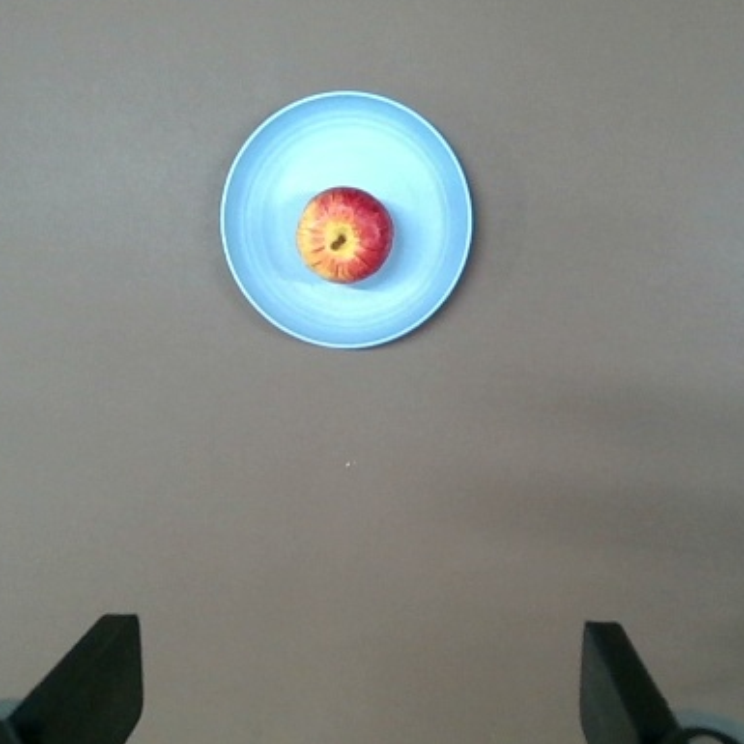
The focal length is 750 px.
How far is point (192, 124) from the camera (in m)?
0.607
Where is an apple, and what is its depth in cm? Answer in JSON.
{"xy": [343, 234], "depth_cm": 55.0}
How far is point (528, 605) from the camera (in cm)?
65.5
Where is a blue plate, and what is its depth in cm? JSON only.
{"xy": [422, 279], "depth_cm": 60.5}
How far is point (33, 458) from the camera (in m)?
0.653
